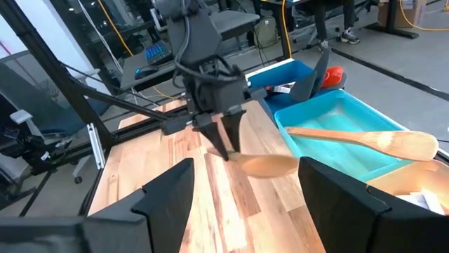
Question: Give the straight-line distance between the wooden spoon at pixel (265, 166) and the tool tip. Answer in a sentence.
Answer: The wooden spoon at pixel (265, 166) is 15.3 cm away.

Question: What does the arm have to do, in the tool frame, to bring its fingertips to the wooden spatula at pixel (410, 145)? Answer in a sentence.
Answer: In the end effector's own frame, reaching the wooden spatula at pixel (410, 145) takes a move of 27.9 cm to the right, 9.7 cm down and 23.1 cm forward.

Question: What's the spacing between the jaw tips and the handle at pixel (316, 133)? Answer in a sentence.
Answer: It measures 43.1 cm.

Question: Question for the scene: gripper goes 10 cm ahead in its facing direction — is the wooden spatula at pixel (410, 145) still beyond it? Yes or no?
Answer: yes

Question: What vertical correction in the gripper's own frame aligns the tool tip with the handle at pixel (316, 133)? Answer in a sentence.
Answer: For the arm to point straight at the handle at pixel (316, 133), its up/down shift in the end effector's frame is 13.3 cm down.

